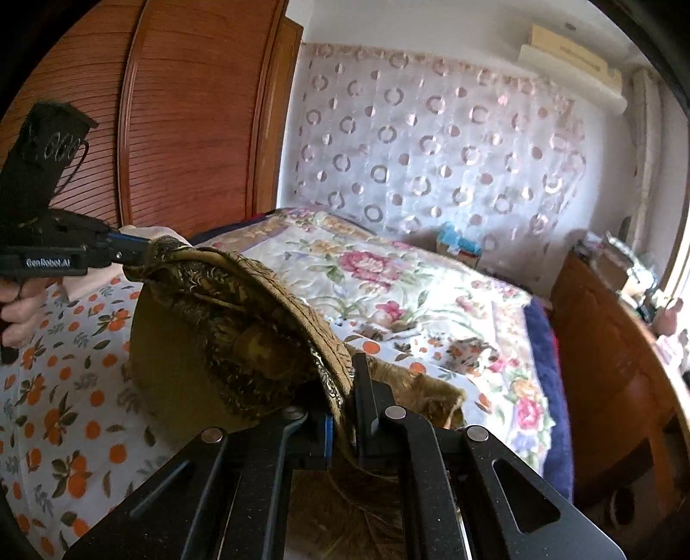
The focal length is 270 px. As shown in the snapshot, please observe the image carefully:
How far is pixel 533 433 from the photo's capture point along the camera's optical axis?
0.51 m

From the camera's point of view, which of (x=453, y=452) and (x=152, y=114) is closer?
(x=453, y=452)

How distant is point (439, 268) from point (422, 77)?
1.34 meters

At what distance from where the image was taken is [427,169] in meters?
1.65

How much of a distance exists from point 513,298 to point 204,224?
1424 millimetres

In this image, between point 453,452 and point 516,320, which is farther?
point 516,320

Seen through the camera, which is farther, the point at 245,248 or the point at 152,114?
the point at 245,248

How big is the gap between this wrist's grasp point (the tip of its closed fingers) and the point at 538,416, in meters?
0.77

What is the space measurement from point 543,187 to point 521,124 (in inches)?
17.83

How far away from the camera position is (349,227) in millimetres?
1395

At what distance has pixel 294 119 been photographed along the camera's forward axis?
5.885 feet

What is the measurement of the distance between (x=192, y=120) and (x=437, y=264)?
123.3 centimetres

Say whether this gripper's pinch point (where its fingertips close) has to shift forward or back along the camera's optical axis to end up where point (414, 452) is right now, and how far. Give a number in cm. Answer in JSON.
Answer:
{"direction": "back", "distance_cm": 7.0}

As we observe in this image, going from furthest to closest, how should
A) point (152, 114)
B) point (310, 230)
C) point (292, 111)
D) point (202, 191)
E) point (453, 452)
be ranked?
1. point (292, 111)
2. point (310, 230)
3. point (202, 191)
4. point (152, 114)
5. point (453, 452)

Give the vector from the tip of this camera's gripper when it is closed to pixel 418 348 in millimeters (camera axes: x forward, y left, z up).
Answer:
(563, -201, -103)

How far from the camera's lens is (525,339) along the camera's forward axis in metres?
0.87

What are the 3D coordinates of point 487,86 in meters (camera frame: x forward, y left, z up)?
(1.168, -0.947, 1.370)

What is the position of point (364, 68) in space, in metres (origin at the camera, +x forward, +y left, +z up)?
(1.404, -0.157, 1.619)

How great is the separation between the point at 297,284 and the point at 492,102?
1693mm

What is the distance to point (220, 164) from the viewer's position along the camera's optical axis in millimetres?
950

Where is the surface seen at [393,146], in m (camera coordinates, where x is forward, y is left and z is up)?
(1.650, -0.357, 1.038)

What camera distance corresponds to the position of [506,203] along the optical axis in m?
1.53

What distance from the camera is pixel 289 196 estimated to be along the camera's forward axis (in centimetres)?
214.4

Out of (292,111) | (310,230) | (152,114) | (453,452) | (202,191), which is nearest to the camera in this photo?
(453,452)

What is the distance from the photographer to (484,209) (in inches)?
63.48

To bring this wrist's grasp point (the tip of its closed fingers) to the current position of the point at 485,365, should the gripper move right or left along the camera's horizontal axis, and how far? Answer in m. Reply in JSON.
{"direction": "right", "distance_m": 0.402}

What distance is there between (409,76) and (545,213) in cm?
132.4
